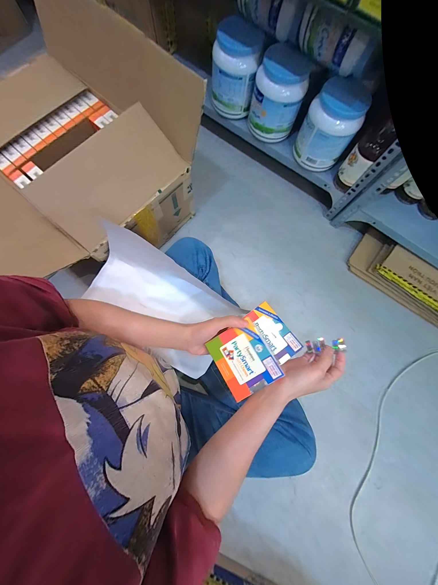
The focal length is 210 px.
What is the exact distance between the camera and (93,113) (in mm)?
595

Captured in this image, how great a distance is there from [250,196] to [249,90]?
0.286m

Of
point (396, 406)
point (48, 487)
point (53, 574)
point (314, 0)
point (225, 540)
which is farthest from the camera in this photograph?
point (396, 406)

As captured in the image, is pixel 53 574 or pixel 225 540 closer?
pixel 53 574

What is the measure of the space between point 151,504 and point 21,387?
162mm

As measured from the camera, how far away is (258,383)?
0.319 metres

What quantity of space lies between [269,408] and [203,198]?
2.314 feet

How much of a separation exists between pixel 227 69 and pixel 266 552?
1.298 metres

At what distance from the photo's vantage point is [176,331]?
13.86 inches

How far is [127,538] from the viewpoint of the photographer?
17.9 centimetres

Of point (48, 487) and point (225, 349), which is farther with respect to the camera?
point (225, 349)

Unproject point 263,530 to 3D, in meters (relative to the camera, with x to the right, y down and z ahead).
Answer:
(0.117, 0.631, 0.566)

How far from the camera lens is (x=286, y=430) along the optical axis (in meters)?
0.417

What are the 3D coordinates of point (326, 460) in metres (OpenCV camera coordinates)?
(0.300, 0.467, 0.596)

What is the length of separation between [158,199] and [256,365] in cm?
44.8

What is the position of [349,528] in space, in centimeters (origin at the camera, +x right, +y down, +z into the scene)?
(33.9, 61.3, 55.5)

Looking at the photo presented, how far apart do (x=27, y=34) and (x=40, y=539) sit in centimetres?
151.6

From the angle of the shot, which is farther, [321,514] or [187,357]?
[321,514]

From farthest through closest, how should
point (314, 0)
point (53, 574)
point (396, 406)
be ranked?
point (396, 406)
point (314, 0)
point (53, 574)

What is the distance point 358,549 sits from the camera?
1.777 feet

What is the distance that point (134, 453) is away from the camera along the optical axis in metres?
0.235

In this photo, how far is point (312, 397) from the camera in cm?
63.8

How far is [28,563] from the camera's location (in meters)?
0.136
